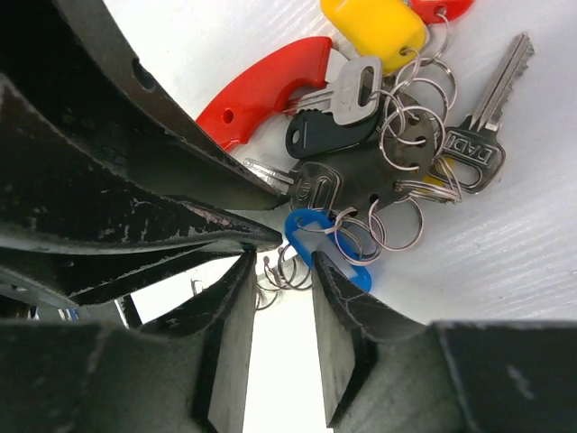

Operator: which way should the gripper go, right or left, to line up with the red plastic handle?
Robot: left
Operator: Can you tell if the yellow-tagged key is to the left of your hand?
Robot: no
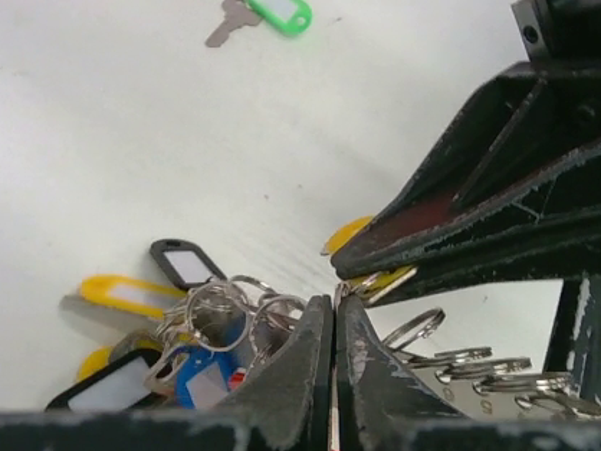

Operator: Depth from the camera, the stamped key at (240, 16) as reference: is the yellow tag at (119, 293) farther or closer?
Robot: closer
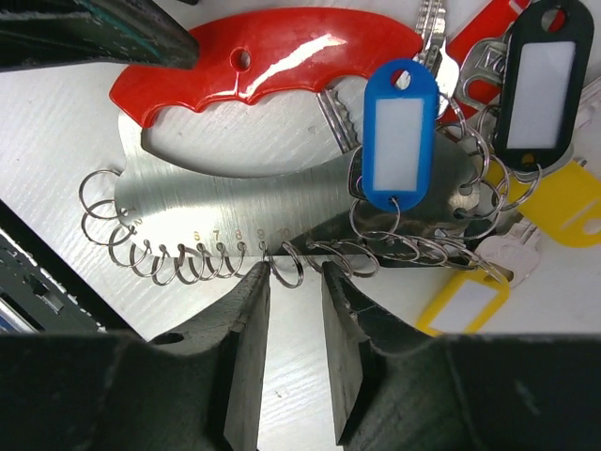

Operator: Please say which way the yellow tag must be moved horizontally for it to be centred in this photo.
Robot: left
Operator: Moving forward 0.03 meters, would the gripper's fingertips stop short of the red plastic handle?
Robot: yes
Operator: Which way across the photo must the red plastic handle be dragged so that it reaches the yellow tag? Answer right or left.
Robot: right
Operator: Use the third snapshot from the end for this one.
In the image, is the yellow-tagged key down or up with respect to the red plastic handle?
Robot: up
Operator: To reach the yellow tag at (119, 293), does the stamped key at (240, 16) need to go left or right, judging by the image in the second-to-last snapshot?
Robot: left
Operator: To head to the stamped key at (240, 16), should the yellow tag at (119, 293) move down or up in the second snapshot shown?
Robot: up
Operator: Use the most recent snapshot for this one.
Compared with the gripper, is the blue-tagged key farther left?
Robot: no
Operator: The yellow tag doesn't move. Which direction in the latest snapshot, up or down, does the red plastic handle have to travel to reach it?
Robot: down
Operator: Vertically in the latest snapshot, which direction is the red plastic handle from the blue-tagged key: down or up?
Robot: up
